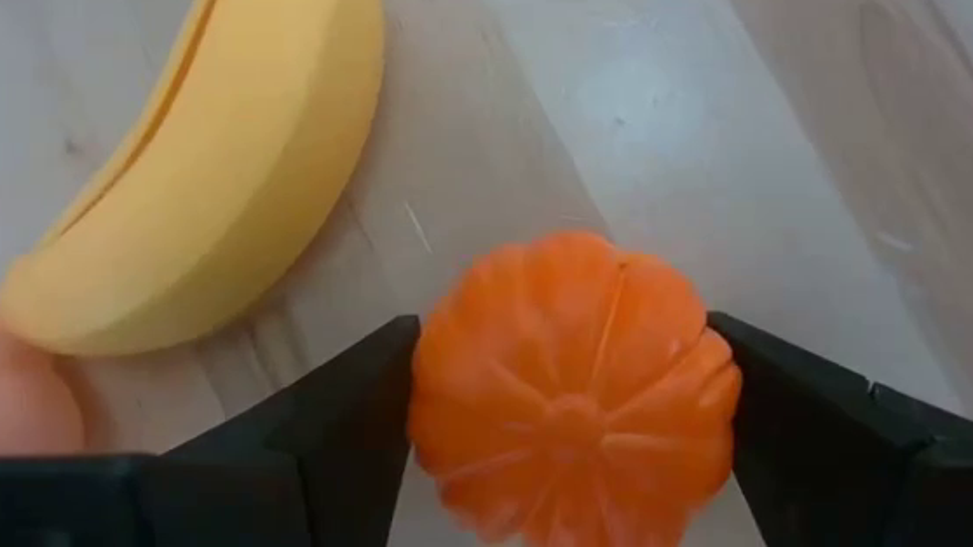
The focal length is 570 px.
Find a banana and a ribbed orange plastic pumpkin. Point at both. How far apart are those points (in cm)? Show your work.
Banana: pixel (192, 222), depth ~ 8.7 cm
Ribbed orange plastic pumpkin: pixel (579, 373), depth ~ 8.5 cm
Gap in the image plane ~ 6.3 cm
Depth gap = 8.7 - 8.5 = 0.2 cm
Distance = sqrt(gap in the image plane**2 + depth gap**2) = sqrt(6.3**2 + 0.2**2) = 6.3 cm
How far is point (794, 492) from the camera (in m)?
0.076
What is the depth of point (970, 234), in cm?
10.8
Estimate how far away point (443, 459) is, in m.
0.086
